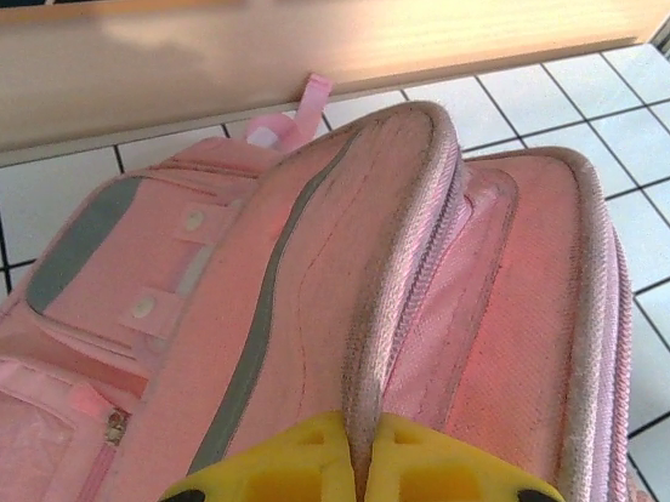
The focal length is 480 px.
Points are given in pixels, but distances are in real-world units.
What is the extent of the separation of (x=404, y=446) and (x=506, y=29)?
58.7 cm

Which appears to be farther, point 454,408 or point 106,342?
point 106,342

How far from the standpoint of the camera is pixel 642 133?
561 mm

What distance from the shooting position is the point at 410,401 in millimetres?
110

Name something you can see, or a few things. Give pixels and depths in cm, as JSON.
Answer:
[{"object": "bag", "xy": [466, 311], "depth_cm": 11.8}]

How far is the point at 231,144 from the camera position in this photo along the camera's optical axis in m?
0.439

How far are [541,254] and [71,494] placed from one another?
12.28 inches

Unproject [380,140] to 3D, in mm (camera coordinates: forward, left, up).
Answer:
(146, -14, 33)

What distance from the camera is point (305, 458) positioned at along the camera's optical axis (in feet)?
0.230

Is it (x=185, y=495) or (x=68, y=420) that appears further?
(x=68, y=420)

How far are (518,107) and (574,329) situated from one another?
512 mm

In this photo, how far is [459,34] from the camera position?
53.1cm

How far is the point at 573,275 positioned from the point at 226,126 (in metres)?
0.417

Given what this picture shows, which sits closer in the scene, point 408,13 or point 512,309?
point 512,309

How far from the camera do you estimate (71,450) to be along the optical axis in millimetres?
298

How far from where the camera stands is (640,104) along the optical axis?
1.925ft

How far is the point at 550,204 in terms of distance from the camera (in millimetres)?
123

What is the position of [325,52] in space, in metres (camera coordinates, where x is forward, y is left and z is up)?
(0.482, 0.009, 0.197)
